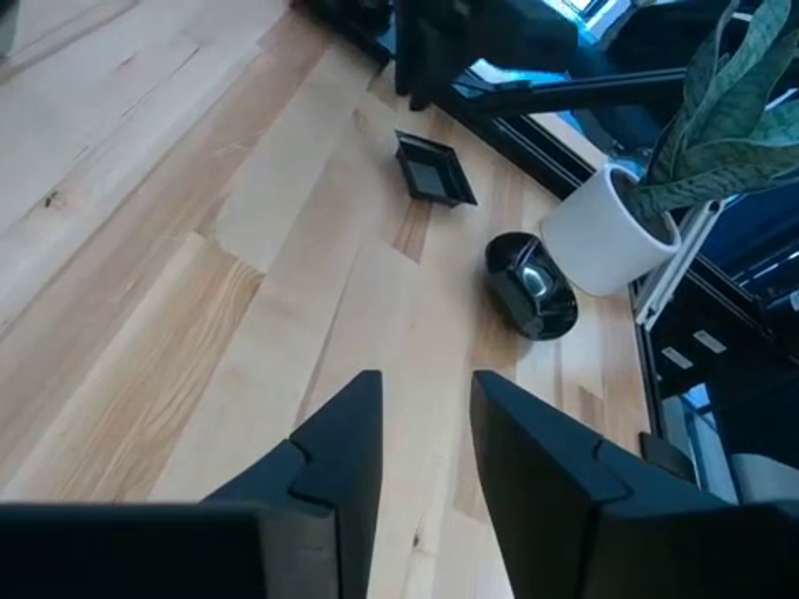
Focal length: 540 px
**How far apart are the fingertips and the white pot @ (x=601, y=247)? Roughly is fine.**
39 cm.

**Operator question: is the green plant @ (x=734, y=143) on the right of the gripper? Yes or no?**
Yes.

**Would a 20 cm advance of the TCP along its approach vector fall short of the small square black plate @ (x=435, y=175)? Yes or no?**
Yes.

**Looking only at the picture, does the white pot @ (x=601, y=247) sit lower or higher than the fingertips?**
Higher.

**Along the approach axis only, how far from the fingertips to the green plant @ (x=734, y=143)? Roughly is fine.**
30 cm.

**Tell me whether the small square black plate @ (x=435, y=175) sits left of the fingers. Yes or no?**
No.

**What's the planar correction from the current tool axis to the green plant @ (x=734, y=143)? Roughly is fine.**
Right by 24 cm, up by 3 cm.

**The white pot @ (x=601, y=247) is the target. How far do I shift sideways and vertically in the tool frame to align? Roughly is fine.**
Right by 17 cm, down by 5 cm.

